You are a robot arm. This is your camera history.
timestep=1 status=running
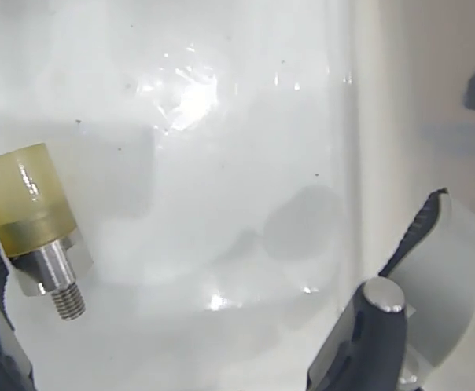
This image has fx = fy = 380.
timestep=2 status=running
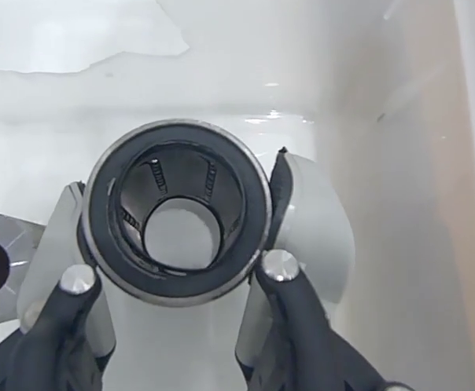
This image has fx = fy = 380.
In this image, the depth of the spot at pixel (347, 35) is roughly 13 cm.
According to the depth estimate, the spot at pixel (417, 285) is 11 cm from the camera.
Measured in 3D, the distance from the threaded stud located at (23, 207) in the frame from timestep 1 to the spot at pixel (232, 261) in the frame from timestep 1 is 8 cm.
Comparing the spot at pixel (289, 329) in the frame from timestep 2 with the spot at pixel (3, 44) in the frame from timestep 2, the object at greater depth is the spot at pixel (3, 44) in the frame from timestep 2.
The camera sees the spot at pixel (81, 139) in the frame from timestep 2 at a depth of 17 cm.
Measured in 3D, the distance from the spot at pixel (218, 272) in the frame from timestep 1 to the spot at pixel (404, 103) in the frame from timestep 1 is 9 cm.
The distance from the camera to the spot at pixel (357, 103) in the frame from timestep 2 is 14 cm.
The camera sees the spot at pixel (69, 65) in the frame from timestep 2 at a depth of 14 cm.
